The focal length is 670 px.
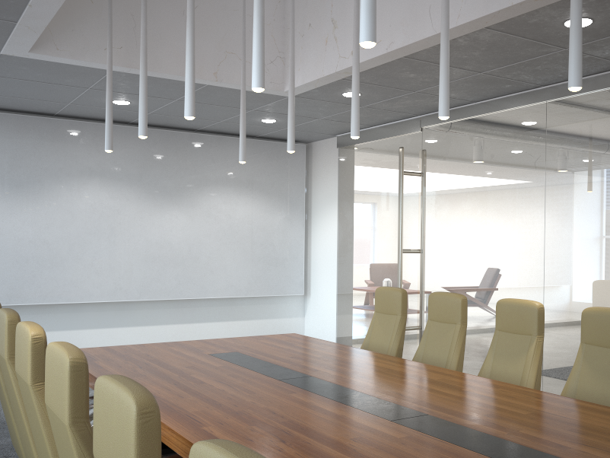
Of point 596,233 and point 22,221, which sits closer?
point 596,233

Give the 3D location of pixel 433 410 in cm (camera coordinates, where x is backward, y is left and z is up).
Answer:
(-368, -71, -101)

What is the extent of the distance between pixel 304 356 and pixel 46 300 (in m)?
4.96

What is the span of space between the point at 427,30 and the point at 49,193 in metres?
5.81

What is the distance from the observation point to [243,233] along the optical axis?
10543mm

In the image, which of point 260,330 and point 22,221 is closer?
point 22,221

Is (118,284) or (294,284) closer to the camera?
(118,284)

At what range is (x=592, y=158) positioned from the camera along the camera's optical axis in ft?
21.5

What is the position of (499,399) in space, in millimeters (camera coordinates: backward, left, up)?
(-3963, -1164, -1018)

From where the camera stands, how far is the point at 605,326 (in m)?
4.41

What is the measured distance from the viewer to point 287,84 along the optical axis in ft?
24.5

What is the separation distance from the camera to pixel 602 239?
643cm

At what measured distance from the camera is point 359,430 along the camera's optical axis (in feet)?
10.7

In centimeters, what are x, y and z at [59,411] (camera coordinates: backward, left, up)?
(-254, 92, -68)

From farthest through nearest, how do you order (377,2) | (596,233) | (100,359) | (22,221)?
(22,221) → (596,233) → (377,2) → (100,359)

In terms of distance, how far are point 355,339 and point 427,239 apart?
2.18 m

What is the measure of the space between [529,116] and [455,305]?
2.73 meters

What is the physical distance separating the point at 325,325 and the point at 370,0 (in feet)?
27.4

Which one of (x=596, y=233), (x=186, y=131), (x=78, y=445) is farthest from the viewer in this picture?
(x=186, y=131)

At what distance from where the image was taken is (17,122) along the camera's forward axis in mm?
8934

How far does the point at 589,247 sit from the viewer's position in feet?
21.5

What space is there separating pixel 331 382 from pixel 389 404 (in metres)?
0.69

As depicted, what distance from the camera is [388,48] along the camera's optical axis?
19.4ft
